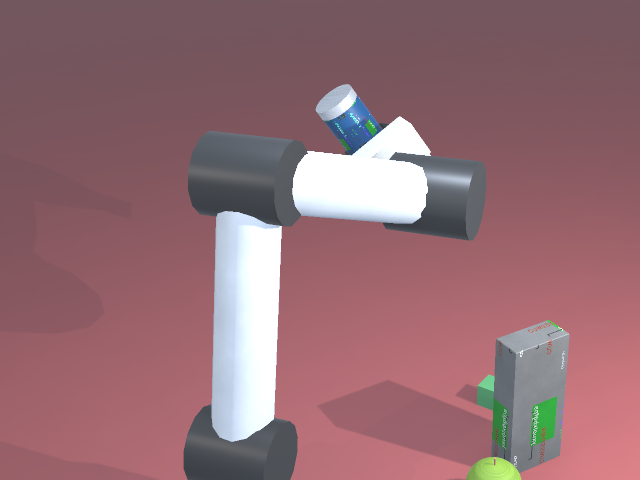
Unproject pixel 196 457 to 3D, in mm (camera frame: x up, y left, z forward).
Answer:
(-258, 147, 1158)

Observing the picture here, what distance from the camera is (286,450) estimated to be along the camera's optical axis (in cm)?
118.2

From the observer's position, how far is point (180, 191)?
85.95 inches

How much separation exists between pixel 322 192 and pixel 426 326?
1.928ft

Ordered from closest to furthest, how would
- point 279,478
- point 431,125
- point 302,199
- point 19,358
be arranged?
point 302,199, point 279,478, point 19,358, point 431,125

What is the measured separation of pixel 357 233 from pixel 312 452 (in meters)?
0.679

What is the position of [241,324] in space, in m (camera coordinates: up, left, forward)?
(-0.096, 0.089, 1.112)

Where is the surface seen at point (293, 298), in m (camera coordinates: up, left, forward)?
(-0.104, 0.047, 1.735)

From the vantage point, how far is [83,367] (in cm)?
157.0

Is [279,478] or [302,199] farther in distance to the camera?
[279,478]

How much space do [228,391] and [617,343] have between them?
71.9 cm

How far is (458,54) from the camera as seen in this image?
9.934 feet

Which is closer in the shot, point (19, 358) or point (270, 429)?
point (270, 429)

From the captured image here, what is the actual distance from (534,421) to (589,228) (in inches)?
29.50

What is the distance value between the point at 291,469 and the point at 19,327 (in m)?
0.699

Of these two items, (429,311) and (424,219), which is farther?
(429,311)

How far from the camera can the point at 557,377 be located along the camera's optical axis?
1.256 meters

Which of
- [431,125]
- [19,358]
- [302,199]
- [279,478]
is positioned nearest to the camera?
[302,199]

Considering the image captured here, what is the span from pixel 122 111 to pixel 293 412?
1.486 m

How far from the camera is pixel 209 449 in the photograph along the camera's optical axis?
115.3cm

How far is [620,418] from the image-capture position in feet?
4.555

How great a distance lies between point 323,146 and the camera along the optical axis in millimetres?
2387

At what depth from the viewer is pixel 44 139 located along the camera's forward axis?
2.525 meters
